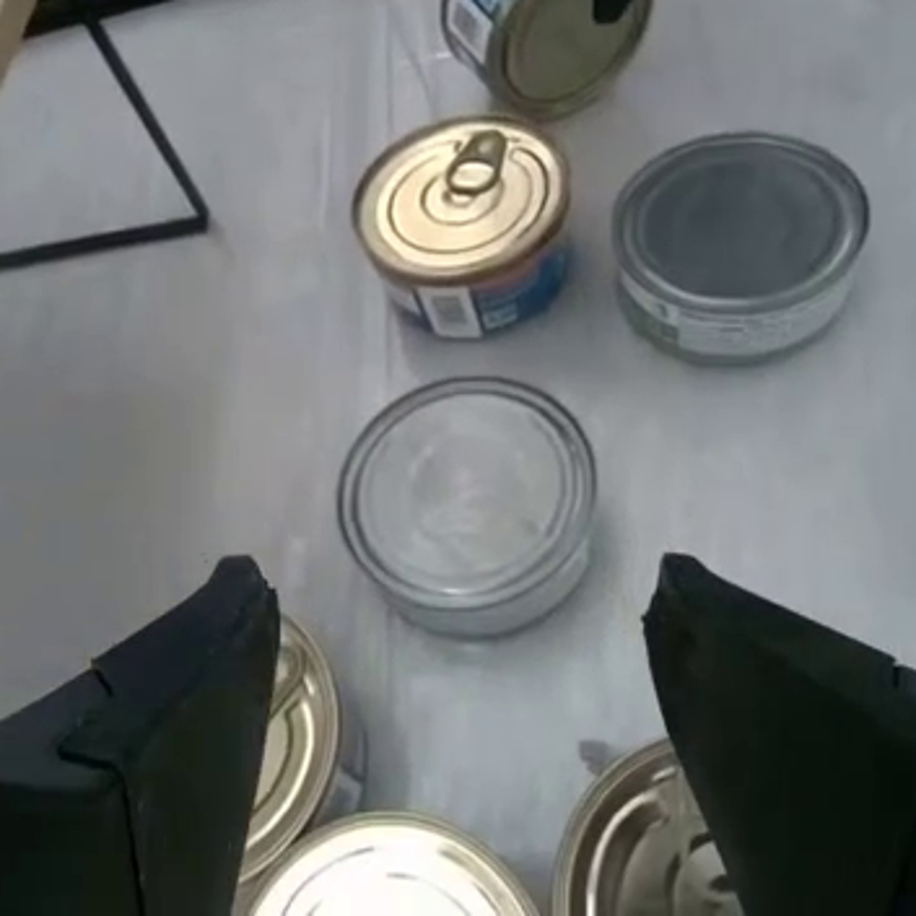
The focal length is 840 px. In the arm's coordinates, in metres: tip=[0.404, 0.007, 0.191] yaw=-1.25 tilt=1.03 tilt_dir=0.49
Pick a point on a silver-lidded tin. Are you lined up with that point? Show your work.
Silver-lidded tin: pixel (465, 504)
Going straight down, the gripper lands at: (566, 841)
Gap right in the picture ≈ -0.018 m
Gap up in the picture ≈ 0.104 m
Picture right, in the arm's axes = (cos(yaw), sin(yaw)) = (cos(-1.25), sin(-1.25)) = (0.315, -0.949)
Picture up, in the arm's axes = (-sin(yaw), cos(yaw)) = (0.949, 0.315)
Move = gap right * picture right + gap up * picture up = -0.018 * (0.315, -0.949) + 0.104 * (0.949, 0.315) = (0.093, 0.050) m
Goal = tip + move = (0.404, 0.007) + (0.093, 0.050) = (0.497, 0.057) m
Length of the move = sqrt(0.093^2 + 0.050^2) = 0.106 m
Lined up (within 0.02 m)? 0.106 >= 0.02, so no
